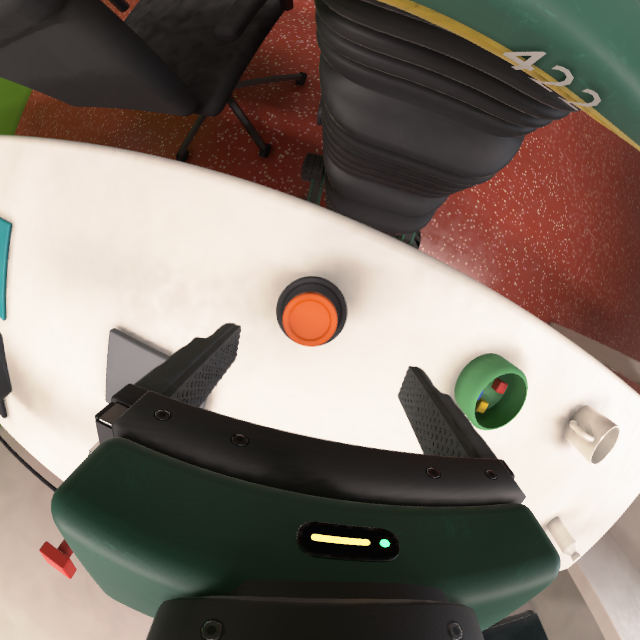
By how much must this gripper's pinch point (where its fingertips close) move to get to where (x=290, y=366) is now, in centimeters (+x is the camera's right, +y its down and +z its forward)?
(-4.0, 3.3, 19.3)

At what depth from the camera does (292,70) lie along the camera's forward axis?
88.2 centimetres

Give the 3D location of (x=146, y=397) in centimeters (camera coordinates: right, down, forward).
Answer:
(-4.6, 2.1, 6.6)

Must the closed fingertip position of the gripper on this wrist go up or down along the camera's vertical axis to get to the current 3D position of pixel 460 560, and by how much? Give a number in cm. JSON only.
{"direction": "down", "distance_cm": 1.8}

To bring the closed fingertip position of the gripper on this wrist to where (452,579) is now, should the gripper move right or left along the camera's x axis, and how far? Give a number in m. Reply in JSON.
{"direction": "right", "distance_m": 0.022}

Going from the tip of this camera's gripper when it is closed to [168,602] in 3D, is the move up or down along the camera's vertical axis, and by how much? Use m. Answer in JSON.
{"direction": "down", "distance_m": 0.017}

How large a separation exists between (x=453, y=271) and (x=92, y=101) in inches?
33.07

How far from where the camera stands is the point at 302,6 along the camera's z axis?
0.77 m

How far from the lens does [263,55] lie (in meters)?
0.86

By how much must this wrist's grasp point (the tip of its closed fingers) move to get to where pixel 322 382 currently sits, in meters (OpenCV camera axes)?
(0.002, 0.056, 0.197)

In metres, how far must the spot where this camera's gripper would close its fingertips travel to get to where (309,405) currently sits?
0.23

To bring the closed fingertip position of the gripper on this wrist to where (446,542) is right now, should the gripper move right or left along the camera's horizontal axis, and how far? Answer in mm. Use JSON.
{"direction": "right", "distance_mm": 24}

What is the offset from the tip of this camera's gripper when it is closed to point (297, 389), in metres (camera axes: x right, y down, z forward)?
(-0.032, 0.066, 0.201)

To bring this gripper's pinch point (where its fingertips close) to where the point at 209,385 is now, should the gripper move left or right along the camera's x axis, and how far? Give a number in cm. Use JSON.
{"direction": "left", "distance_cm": 5.5}

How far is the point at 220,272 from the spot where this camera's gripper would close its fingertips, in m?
0.23

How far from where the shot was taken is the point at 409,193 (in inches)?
19.47

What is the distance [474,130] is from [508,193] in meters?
0.99

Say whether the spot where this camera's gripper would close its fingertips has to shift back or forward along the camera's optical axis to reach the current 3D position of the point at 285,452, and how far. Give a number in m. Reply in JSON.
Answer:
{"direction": "back", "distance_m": 0.120}

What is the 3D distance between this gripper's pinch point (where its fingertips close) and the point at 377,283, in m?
0.19

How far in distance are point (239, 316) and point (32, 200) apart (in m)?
0.49
